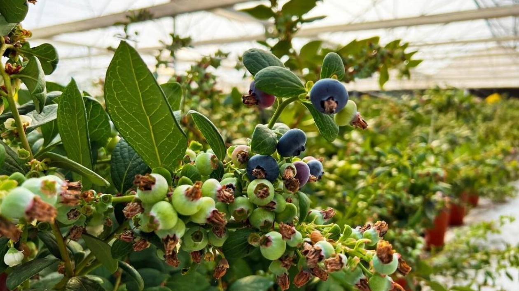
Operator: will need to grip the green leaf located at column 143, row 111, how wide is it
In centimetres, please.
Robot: 2.3 cm.
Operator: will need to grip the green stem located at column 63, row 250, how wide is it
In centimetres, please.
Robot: 0.3 cm.
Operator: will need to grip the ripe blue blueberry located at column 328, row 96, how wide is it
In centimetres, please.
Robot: 1.5 cm.
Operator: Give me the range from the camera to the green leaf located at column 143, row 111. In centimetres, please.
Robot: 21.4 cm.
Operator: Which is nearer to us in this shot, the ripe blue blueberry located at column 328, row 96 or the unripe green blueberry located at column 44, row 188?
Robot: The unripe green blueberry.
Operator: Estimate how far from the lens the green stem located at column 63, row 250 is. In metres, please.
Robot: 0.247 m.
